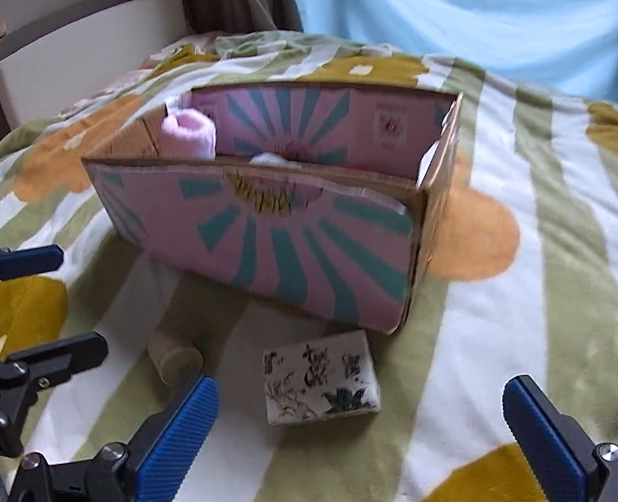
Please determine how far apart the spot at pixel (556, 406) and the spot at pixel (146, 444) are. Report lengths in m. 0.189 m.
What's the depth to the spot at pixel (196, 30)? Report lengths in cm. 100.8 cm.
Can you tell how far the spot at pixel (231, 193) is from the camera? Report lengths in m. 0.194 m.
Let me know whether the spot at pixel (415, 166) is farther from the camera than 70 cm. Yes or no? No.
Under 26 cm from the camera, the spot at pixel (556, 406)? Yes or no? Yes.
